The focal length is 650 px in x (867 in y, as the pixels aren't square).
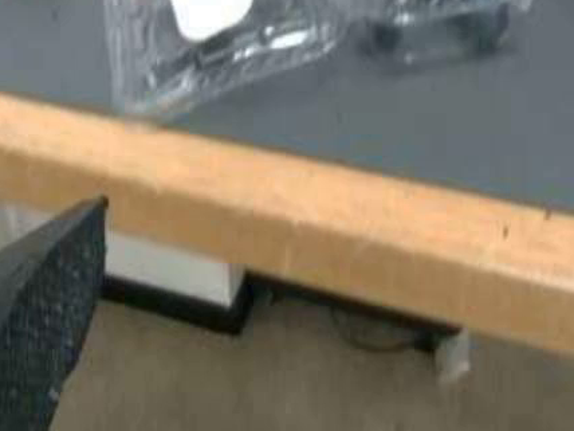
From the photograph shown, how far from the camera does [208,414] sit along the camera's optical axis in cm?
117.2

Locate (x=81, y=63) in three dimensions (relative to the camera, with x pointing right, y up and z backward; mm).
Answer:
(-99, 55, -319)

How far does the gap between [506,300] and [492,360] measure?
3.583 feet

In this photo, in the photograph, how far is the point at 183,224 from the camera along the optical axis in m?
0.25

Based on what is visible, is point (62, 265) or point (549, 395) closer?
point (62, 265)

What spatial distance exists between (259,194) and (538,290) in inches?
3.98

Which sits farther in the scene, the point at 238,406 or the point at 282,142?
the point at 238,406

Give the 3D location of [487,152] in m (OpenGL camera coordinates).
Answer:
(0.081, 0.019, -0.257)

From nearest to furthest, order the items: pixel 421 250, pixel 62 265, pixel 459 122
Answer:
pixel 62 265, pixel 421 250, pixel 459 122

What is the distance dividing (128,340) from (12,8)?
977 millimetres

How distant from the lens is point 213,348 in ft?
4.18

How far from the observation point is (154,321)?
4.327 ft

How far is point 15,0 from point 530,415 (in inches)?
41.23

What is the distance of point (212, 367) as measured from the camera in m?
1.24

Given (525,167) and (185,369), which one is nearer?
(525,167)

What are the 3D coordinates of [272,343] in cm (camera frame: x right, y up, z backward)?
(-2.5, -18.4, -127.4)

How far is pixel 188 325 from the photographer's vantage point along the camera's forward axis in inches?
51.61

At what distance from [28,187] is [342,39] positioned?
0.515 ft

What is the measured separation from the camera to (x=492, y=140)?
0.26m

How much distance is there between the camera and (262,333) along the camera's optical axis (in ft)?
4.23

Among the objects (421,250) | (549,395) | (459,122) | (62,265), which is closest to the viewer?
(62,265)

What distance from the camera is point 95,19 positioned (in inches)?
13.97

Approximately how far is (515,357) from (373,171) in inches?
42.85
